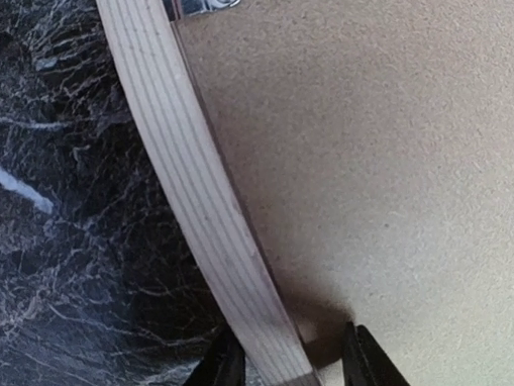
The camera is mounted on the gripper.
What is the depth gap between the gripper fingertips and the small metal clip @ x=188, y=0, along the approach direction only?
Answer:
About 1 in.
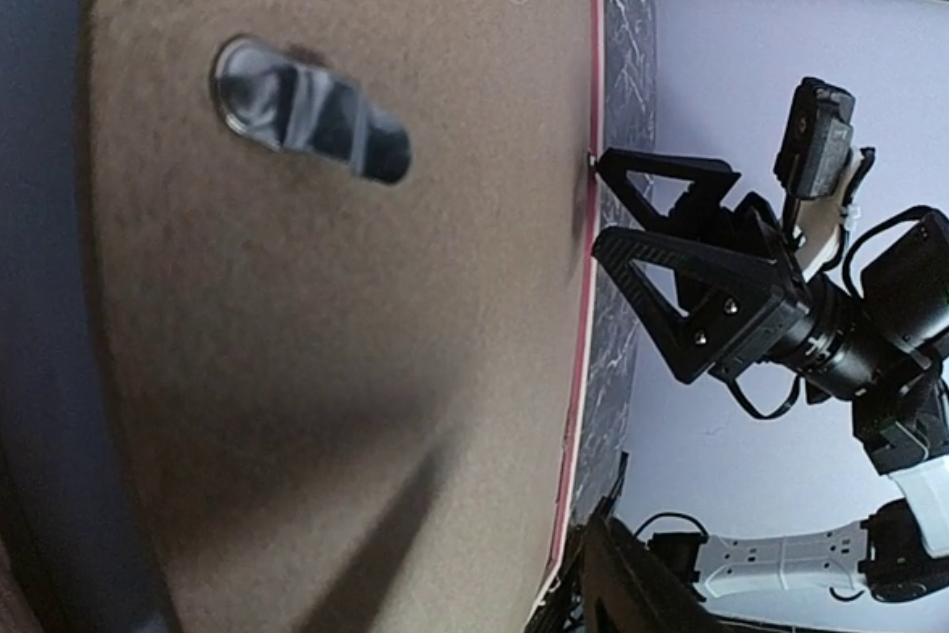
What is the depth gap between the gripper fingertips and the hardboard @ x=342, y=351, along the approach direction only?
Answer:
About 2 in.
